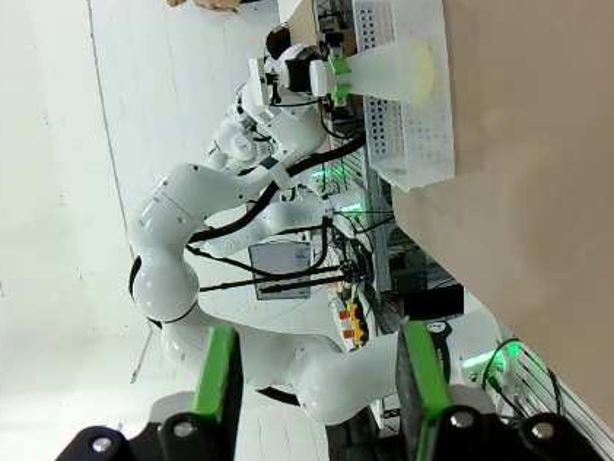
Work out how far the surface at 83,417 is from the camera's viewpoint. Use m. Reply in plain English. -> I'd estimate 3.87 m.
Work out how far the surface at 234,56 is from the camera's viewpoint. Use m. Reply in plain English. -> I'd estimate 4.21 m.
Work out how far the surface at 343,444 is from the camera's viewpoint. Use m. Reply in plain English. -> I'd estimate 3.31 m.
Work out how far the surface at 436,288 is from the camera's viewpoint. Use m. Reply in plain English. -> I'd estimate 2.46 m.
Work out how far the surface at 104,63 is from the camera's viewpoint. Use m. Reply in plain English. -> I'd estimate 4.05 m.
Work out how far the surface at 171,120 is from the camera's viewpoint. Use m. Reply in plain English. -> I'd estimate 4.28 m.
What's the 3D distance the surface at 171,120 to the surface at 436,288, in m? Reply in plain English. -> I'd say 2.80 m.
